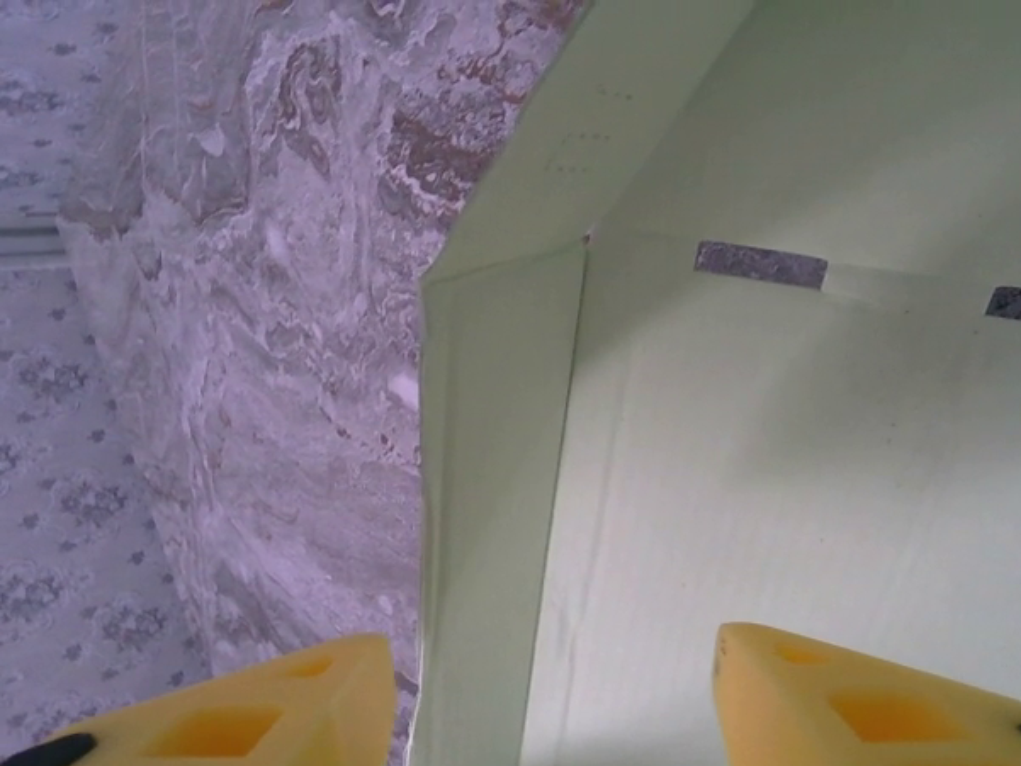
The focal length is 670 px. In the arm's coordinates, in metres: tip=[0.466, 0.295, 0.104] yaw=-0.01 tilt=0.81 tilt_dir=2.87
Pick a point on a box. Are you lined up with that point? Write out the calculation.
Box: at (673, 450)
Where the gripper would land if it went straight down: (813, 494)
Offset right in the picture ≈ -0.037 m
Offset up in the picture ≈ 0.003 m
Picture right, in the arm's axes = (cos(yaw), sin(yaw)) = (cos(-0.01), sin(-0.01)) = (1.000, -0.010)
Picture up, in the arm's axes = (-sin(yaw), cos(yaw)) = (0.010, 1.000)
Move = offset right × picture right + offset up × picture up = -0.037 × (1.000, -0.010) + 0.003 × (0.010, 1.000) = (-0.037, 0.003) m
Target = tip + move = (0.466, 0.295) + (-0.037, 0.003) = (0.429, 0.298) m
Distance to move = √((-0.037)² + 0.003²) = 0.037 m
Lined up (within 0.02 m)? 0.037 ≥ 0.02, so no
